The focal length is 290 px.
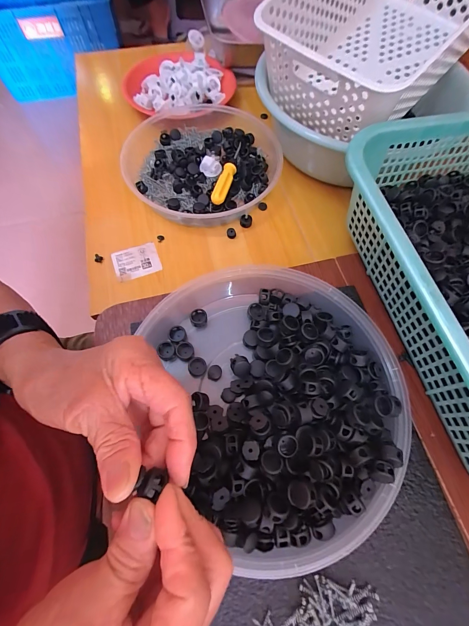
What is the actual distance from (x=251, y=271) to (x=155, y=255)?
0.167 meters

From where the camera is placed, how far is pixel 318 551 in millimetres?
197

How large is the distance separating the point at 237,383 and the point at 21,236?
191.2 centimetres

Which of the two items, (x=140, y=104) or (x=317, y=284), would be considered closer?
(x=317, y=284)

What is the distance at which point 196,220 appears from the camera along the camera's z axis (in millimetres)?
397

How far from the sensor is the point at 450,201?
31.7 cm

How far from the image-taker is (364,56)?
0.443 m

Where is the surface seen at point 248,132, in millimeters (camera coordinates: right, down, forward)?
(22, -293, 464)

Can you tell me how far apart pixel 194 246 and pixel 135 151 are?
233mm

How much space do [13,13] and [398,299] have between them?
1.630m

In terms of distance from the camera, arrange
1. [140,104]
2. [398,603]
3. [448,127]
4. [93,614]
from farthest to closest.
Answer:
[140,104] > [448,127] > [398,603] > [93,614]

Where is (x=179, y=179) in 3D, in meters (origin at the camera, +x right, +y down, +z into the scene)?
(-0.082, -0.199, 0.424)

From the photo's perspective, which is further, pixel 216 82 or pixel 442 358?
pixel 216 82

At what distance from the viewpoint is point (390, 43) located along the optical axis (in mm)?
439

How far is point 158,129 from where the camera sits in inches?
18.97

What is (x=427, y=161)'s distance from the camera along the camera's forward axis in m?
0.340

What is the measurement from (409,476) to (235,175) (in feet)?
1.376

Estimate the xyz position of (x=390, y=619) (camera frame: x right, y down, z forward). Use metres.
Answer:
(0.115, 0.224, 0.209)

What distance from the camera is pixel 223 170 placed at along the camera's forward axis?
419 mm

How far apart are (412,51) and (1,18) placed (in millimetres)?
1451

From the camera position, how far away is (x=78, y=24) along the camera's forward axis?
113.9 centimetres

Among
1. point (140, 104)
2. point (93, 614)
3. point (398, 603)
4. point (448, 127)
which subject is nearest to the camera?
point (93, 614)

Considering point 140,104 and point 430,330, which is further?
point 140,104
